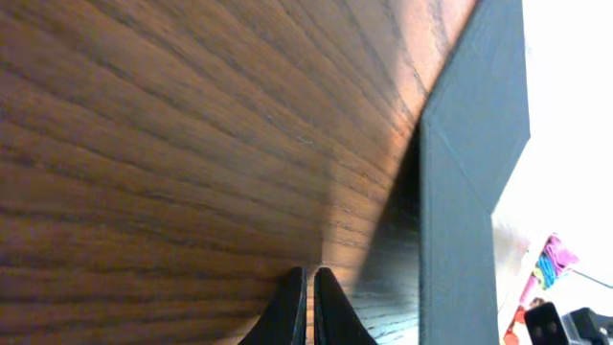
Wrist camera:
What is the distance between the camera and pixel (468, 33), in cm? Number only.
12.2
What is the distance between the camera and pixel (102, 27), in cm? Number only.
4.3
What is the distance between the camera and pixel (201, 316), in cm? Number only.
7.6
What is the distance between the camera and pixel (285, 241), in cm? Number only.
8.9
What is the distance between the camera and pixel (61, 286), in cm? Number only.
5.1
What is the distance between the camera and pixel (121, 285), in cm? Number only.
5.9
